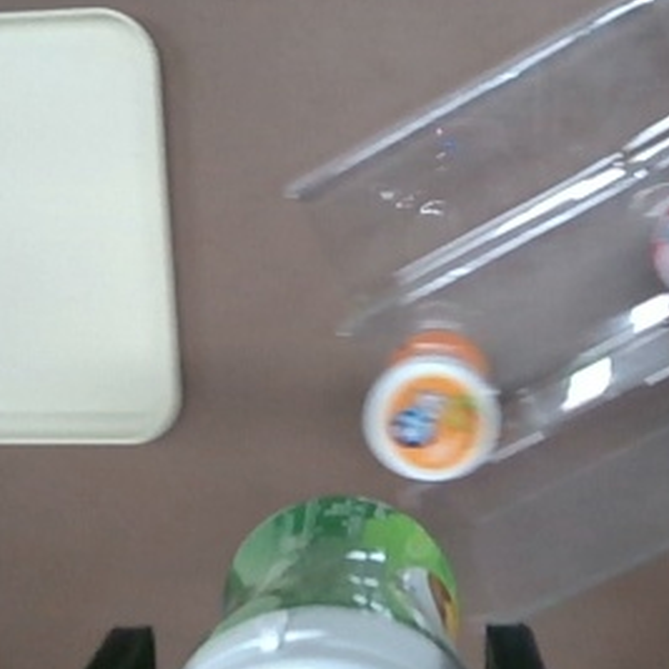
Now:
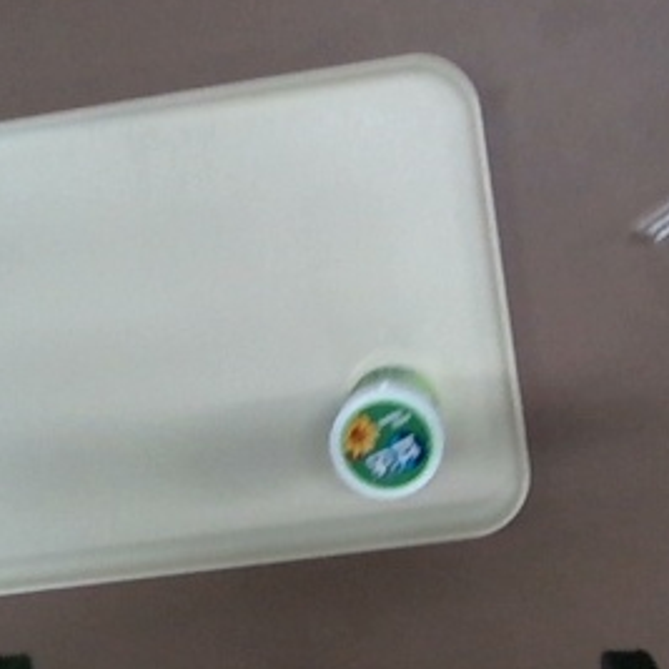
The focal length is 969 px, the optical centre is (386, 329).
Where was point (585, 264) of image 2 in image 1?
[244, 215]
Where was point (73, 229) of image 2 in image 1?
out of view
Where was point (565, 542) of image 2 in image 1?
[207, 462]
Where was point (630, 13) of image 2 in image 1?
out of view
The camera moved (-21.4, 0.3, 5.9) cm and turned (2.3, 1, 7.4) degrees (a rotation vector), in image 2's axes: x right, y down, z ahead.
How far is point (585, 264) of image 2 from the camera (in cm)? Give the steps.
Same point in image 1: (244, 215)
Lens distortion: small
Corrected for the turn = (244, 215) rotated by (-2.3, -1, -7.4) degrees = (216, 274)
Disparity in x = 216 − 585 = -369 px
Pixels from centre = 216 − 386 = -170 px
Depth = (focal length × move right − pixels from centre × move ahead) / disparity = (969 × (-21.4) − (-170) × 5.9) / (-369) = (-20736.6 − (-1003)) / (-369) = -19733.6 / (-369) = 53.5 cm
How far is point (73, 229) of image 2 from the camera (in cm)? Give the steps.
Same point in image 1: out of view, so can't triangulate
Depth by eye ≈ 54.6 cm
